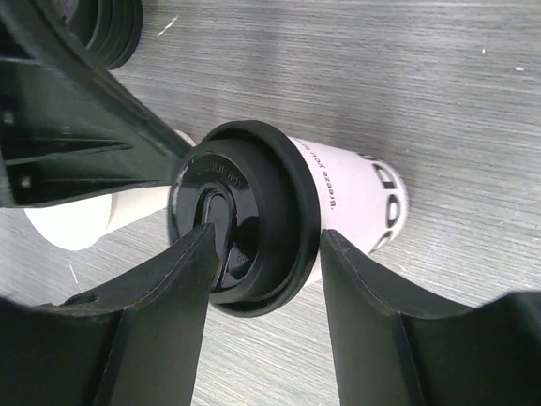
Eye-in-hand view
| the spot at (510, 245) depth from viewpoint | 22.3cm |
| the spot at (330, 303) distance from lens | 12.4cm |
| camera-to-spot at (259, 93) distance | 27.6cm |
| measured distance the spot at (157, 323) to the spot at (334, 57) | 21.9cm |
